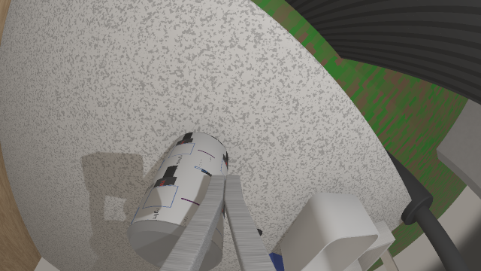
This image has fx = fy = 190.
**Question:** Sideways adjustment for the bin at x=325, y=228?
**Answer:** Right 4.3 inches

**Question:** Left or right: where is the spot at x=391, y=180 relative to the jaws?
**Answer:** Right

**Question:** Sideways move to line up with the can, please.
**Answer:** Left 1.1 inches

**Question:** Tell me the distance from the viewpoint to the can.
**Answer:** Approx. 4.3 inches

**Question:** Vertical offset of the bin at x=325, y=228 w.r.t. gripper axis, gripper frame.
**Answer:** Down 3.9 inches

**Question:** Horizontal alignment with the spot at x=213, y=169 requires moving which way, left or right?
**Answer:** Left

